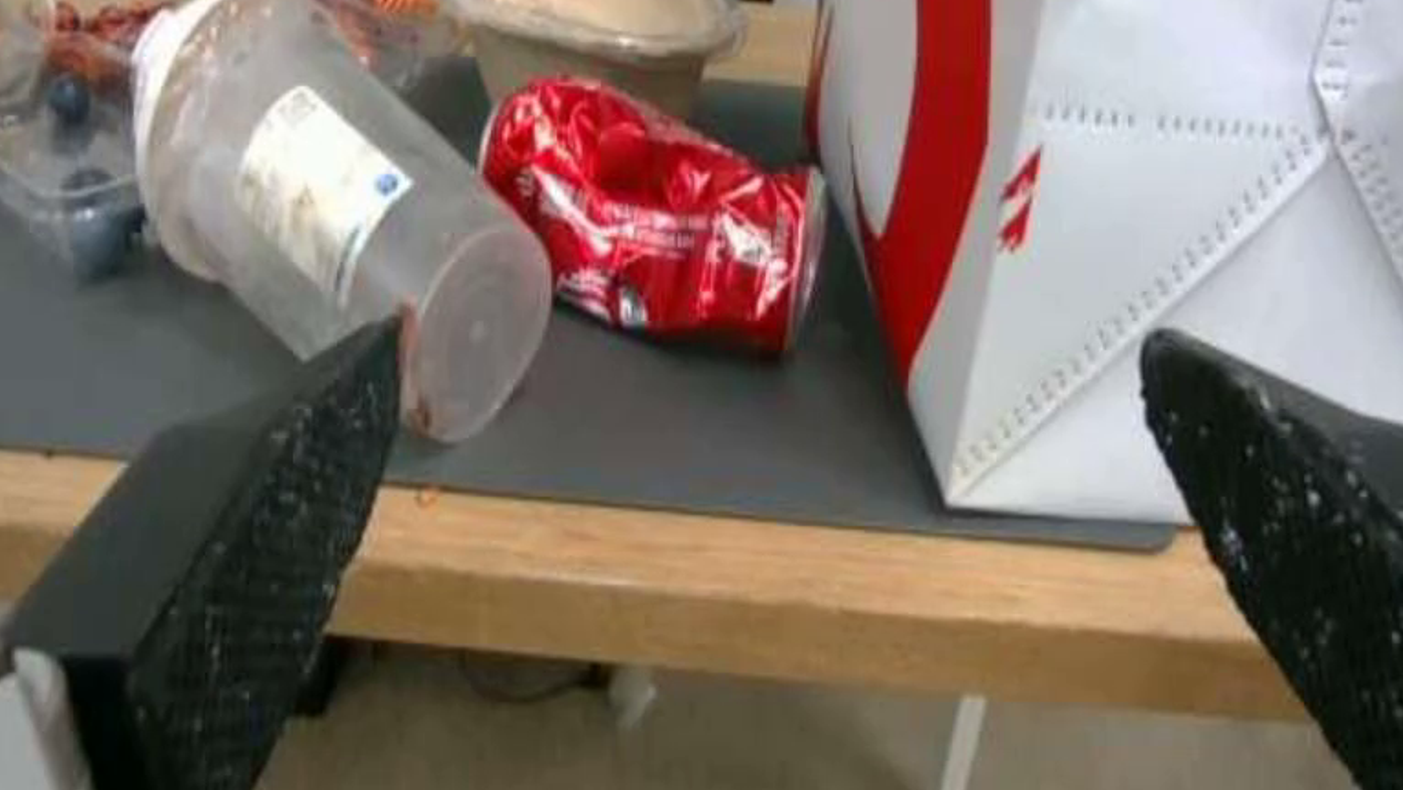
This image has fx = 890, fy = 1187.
How much distance separates the camera from the bag (inches)? No need to be exact. Digits only.
=> 9
distance from camera to the wrapper (inches)? No need to be exact. Digits only.
=> 13
From the image, estimate how long the wrapper really is. [inches] No need to be exact. Digits only.
=> 5
